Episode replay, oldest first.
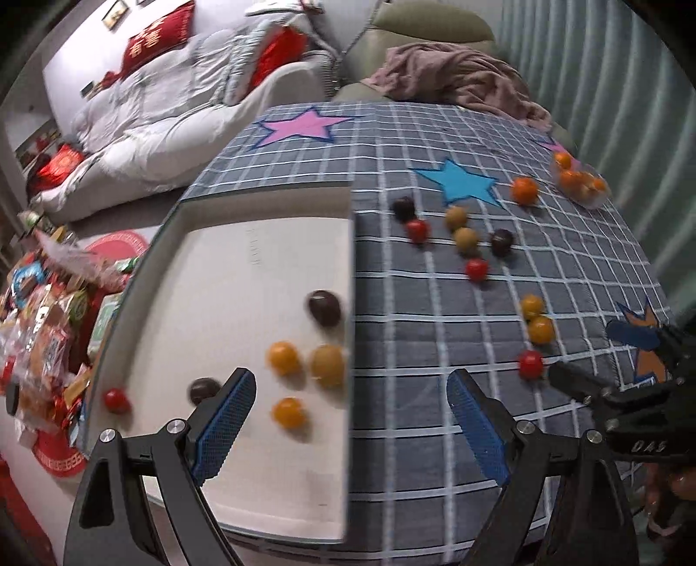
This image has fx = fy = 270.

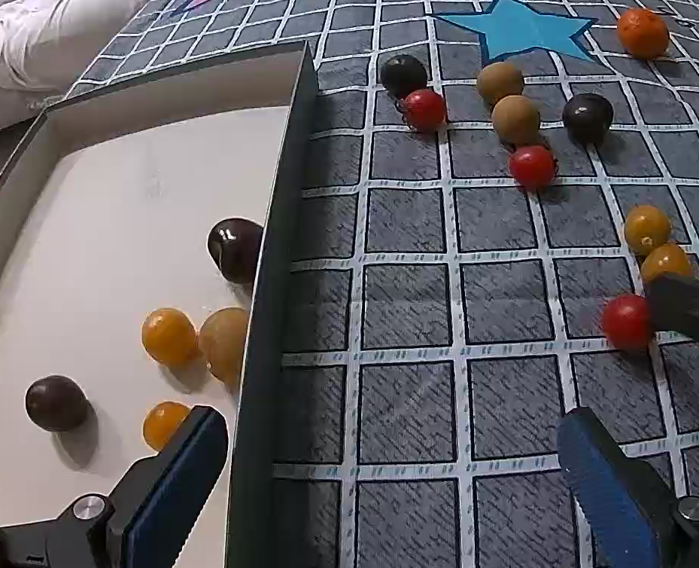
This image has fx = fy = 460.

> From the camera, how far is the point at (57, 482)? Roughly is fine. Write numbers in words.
six inches
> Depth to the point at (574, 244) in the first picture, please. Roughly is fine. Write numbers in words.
ten inches
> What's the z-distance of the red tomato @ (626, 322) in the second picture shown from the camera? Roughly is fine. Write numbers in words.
six inches
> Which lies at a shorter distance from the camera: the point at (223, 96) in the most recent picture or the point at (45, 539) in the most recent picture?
the point at (45, 539) in the most recent picture
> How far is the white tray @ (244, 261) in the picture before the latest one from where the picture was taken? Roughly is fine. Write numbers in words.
nine inches
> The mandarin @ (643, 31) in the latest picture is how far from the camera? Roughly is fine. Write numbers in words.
nine inches
